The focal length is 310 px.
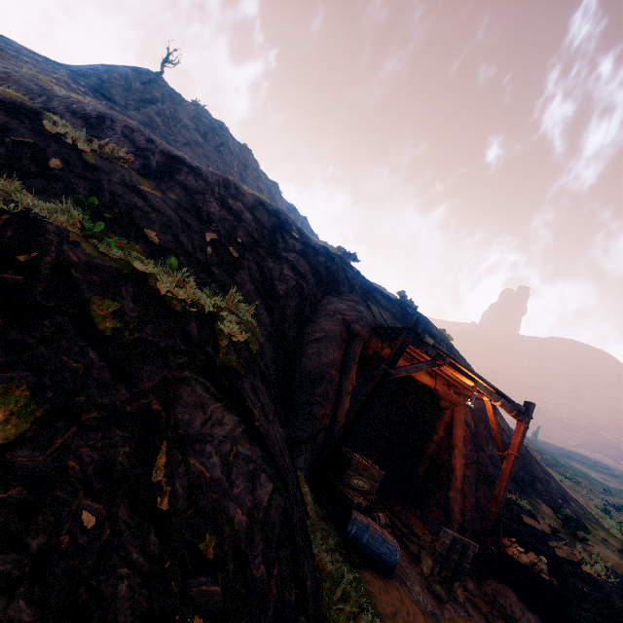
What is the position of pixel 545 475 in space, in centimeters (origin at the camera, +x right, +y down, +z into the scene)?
(971, 680, 1291)

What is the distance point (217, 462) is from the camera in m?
2.71

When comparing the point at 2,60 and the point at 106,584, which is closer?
the point at 106,584

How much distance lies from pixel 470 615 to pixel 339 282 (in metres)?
9.16

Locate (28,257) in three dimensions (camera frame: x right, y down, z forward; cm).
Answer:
(-283, -54, 312)

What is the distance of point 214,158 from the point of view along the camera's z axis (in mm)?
31469

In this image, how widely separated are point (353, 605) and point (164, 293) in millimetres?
4819

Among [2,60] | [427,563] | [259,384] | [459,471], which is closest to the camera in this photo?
[259,384]

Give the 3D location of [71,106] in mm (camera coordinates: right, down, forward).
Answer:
(-8907, -7606, 11562)

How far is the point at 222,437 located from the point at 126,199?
7089mm

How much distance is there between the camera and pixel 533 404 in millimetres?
9156

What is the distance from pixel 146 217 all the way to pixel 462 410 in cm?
1148

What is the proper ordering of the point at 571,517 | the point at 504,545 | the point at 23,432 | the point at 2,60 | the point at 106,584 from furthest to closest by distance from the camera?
1. the point at 2,60
2. the point at 571,517
3. the point at 504,545
4. the point at 23,432
5. the point at 106,584

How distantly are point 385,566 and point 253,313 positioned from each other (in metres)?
5.61

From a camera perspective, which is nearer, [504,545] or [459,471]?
[504,545]

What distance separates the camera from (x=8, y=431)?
198cm

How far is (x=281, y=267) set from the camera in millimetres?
10102

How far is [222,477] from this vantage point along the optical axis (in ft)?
8.65

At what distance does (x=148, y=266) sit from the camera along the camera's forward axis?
422cm

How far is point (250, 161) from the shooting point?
1438 inches

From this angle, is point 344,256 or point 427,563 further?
point 344,256

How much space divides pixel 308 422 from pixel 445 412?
632cm

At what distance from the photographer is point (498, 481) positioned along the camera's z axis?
890cm
